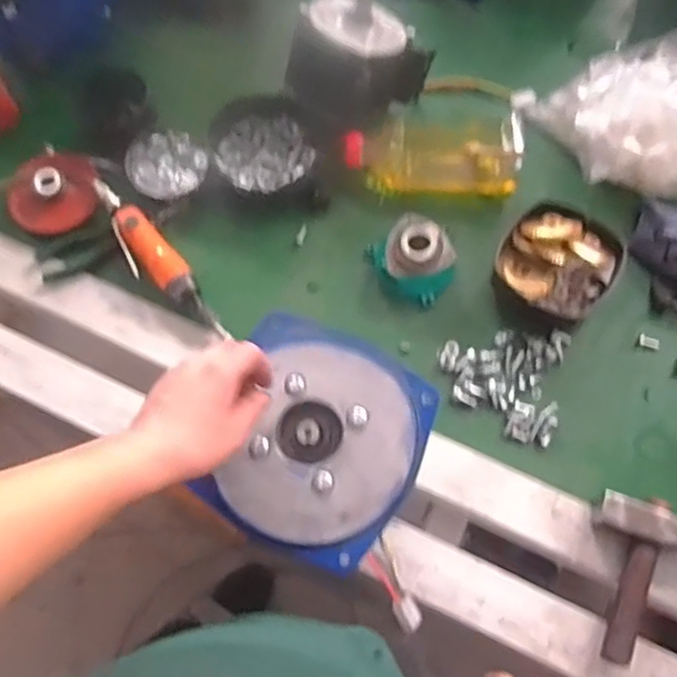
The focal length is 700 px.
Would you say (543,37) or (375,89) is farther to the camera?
(543,37)

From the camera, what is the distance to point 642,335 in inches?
32.33

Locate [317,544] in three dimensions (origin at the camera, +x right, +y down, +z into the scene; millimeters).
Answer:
(-18, 177, 600)

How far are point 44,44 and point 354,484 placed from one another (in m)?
0.71

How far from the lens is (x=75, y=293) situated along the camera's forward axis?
85.3 centimetres

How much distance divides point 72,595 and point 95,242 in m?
0.88

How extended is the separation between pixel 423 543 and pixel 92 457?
399mm

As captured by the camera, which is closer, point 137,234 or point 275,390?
point 275,390

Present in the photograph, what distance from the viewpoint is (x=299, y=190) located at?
0.86m

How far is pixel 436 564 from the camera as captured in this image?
0.74m

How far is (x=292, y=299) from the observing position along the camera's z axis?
87.5 cm

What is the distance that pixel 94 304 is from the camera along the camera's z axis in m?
0.85

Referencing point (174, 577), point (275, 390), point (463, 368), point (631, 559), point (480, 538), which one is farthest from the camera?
point (174, 577)

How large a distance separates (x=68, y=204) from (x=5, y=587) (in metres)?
0.56

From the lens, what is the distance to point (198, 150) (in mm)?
904

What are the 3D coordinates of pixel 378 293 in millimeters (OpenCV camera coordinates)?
(48, -55, 852)

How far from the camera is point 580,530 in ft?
2.42

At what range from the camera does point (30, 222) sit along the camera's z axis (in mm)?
862

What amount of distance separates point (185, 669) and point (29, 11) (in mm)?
830

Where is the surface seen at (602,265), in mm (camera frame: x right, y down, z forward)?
(303, -84, 803)

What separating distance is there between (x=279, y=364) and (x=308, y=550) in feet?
0.55

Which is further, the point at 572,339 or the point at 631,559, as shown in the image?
the point at 572,339

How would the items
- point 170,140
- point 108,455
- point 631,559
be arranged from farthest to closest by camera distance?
point 170,140 → point 631,559 → point 108,455
